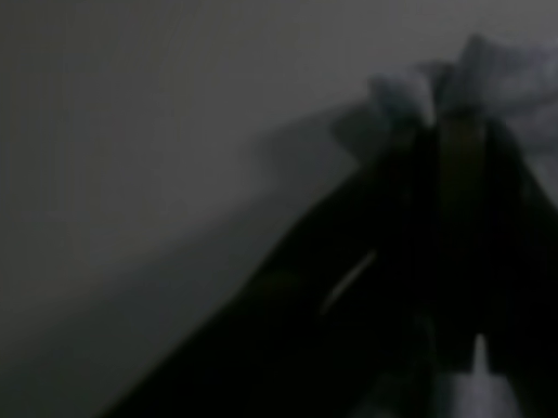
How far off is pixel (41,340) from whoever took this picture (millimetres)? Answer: 143 mm
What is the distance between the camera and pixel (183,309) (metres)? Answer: 0.141 m
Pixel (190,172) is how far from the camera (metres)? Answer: 0.137 m
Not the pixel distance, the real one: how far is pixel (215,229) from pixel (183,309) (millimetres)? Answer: 19 mm
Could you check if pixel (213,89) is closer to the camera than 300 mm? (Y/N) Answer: Y
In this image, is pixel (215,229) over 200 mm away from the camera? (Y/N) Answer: N
